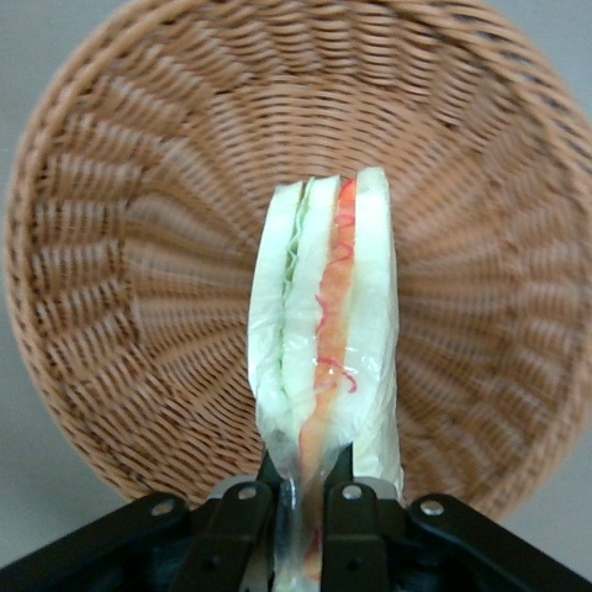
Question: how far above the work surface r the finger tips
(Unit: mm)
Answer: The drop is 121 mm.

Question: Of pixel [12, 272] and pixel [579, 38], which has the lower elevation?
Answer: Pixel [579, 38] is lower.

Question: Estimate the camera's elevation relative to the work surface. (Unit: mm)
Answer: The camera is at 266 mm.

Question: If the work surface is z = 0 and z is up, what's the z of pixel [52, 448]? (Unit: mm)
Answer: Its height is 0 mm.

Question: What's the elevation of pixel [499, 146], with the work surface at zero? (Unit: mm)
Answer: Its height is 24 mm.

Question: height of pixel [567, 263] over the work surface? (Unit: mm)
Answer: Its height is 42 mm.

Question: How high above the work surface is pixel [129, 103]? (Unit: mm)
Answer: Its height is 36 mm.

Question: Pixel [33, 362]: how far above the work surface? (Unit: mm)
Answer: It's 51 mm up.

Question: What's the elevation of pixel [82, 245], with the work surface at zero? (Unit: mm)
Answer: Its height is 28 mm.

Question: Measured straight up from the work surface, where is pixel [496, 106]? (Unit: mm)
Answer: Its height is 38 mm.

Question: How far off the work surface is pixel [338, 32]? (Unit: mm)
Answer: Its height is 33 mm.

